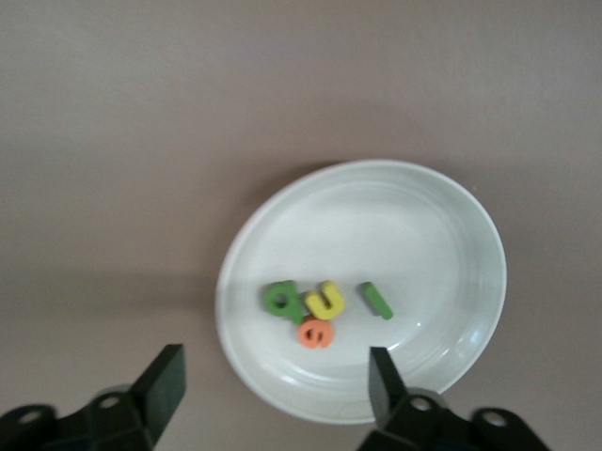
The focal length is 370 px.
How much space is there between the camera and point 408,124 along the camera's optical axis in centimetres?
24.0

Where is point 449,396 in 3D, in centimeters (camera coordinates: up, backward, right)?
(-14.5, -30.9, 12.5)

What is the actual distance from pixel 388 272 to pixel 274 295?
0.278ft

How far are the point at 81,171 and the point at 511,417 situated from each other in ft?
0.826

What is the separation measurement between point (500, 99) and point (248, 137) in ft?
0.557

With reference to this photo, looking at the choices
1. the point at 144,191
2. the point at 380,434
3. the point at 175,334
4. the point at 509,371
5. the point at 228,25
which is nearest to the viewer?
the point at 380,434

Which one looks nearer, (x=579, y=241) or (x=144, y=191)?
(x=144, y=191)

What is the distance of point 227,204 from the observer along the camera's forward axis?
243 millimetres

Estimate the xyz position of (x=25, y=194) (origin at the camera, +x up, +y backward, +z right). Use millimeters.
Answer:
(20, -229, -176)

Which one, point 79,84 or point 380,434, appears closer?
point 380,434

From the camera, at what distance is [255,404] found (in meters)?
0.293

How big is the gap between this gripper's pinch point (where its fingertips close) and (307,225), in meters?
0.104

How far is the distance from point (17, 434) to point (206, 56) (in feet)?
0.654

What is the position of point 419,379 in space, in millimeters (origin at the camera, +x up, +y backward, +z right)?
(-119, -283, 91)

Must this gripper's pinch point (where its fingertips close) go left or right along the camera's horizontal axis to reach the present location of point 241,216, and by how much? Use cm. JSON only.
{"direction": "left", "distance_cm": 3.1}

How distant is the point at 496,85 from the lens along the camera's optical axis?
23.9cm

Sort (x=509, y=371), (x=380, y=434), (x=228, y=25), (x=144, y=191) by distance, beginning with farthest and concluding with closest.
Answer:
(x=509, y=371) → (x=144, y=191) → (x=228, y=25) → (x=380, y=434)

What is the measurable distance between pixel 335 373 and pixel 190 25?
0.260 metres

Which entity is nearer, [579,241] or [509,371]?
[579,241]

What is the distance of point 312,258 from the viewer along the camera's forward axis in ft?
0.840

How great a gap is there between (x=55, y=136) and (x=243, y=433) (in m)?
0.261

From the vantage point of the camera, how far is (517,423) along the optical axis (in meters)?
0.099

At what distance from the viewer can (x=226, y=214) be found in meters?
0.245

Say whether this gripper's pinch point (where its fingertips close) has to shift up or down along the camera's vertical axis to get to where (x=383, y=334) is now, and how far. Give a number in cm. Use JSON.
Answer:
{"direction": "down", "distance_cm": 2.3}

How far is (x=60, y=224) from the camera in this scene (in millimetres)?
236

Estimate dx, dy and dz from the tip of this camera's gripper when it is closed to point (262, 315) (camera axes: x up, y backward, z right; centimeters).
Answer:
(-0.4, -9.8, -1.8)

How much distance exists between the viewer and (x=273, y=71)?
223 mm
